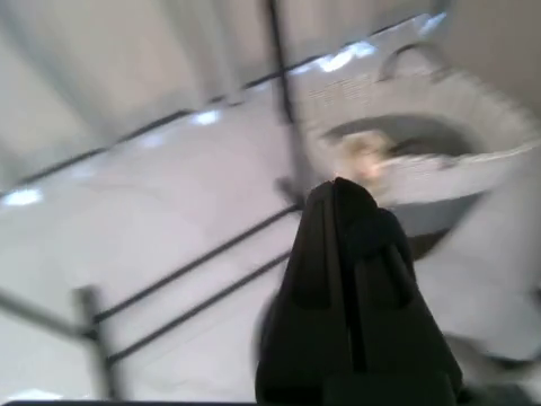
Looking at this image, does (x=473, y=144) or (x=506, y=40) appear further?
(x=506, y=40)

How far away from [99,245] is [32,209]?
0.364 metres

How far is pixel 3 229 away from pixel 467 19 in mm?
1935

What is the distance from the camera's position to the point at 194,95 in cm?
151.4

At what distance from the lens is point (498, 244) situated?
3.404ft

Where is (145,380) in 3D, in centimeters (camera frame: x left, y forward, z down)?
(33.0, 100.6, 47.6)

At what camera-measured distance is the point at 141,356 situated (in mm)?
1045

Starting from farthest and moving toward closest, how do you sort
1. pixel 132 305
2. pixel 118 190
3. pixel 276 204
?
pixel 118 190
pixel 276 204
pixel 132 305

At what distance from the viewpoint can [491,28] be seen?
1309mm

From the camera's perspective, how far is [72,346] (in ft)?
3.630

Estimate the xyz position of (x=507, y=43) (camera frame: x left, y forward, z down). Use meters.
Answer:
(-0.884, 1.277, -0.596)

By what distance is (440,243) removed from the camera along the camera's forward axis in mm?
997

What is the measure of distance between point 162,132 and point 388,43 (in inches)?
44.80

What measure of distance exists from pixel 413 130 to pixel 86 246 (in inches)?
44.74

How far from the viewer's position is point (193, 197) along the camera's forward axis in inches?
53.47

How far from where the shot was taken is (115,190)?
4.729ft

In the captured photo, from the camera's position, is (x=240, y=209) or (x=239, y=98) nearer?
(x=240, y=209)

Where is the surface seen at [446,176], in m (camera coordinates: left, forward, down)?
(-0.370, 0.733, -0.055)

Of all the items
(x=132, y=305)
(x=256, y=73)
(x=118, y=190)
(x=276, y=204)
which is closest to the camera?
(x=132, y=305)

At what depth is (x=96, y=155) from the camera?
1.551 m

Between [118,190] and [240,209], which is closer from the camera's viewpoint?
[240,209]

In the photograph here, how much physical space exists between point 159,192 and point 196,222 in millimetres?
221

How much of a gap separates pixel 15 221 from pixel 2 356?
0.508m
